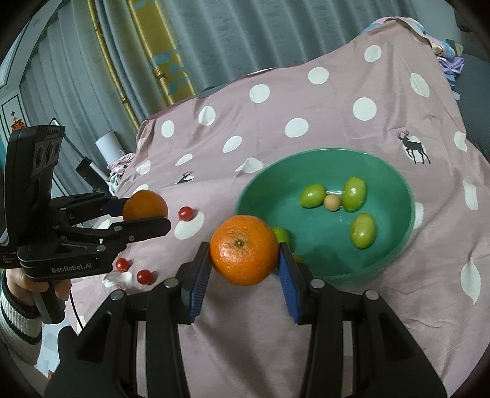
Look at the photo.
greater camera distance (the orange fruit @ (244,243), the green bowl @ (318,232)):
the green bowl
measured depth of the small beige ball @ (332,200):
249 millimetres
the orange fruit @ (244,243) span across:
40 millimetres
